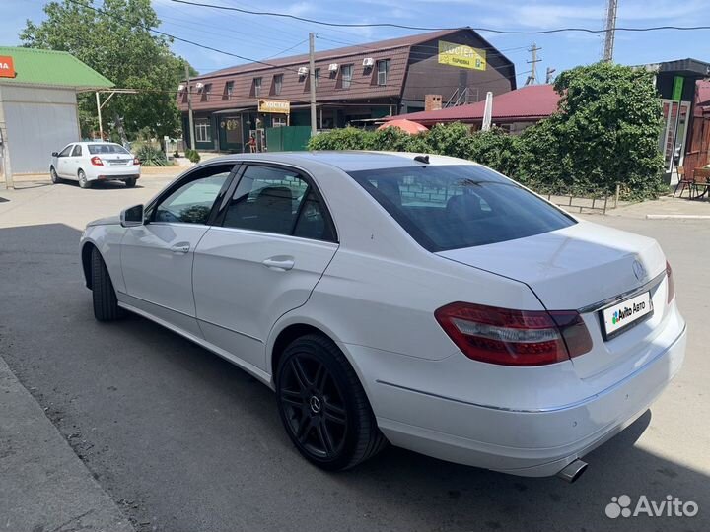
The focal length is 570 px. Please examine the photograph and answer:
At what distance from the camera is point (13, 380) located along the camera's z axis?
4.06 meters

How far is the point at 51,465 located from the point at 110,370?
1302mm

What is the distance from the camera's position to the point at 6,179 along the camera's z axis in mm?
19094

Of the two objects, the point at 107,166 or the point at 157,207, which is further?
the point at 107,166

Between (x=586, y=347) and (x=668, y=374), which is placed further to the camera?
(x=668, y=374)

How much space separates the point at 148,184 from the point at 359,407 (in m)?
20.0

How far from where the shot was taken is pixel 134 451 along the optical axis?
3.20 meters

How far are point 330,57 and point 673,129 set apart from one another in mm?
24769

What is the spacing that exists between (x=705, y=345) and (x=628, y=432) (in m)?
1.89

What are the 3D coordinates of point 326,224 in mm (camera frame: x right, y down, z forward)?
(-148, -221, 3020)

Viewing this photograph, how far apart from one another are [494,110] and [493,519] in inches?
912

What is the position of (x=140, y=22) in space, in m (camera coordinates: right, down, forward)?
(-14.03, -15.97, 37.50)

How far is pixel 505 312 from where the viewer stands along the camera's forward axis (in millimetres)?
2254

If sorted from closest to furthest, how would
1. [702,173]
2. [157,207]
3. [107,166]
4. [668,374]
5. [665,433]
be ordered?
[668,374] < [665,433] < [157,207] < [702,173] < [107,166]

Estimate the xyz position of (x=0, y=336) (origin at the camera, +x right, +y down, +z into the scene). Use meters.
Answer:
(-3.08, 0.61, 4.98)

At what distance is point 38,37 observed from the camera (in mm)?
38812

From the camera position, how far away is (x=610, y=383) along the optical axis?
244 cm

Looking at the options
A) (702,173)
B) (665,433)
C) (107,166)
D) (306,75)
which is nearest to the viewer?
(665,433)

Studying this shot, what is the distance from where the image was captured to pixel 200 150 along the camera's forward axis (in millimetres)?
51969

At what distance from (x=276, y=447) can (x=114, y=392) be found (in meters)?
1.38

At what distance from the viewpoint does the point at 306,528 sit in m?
2.58

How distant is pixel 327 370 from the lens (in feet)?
9.24

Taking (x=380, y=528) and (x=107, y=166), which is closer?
(x=380, y=528)
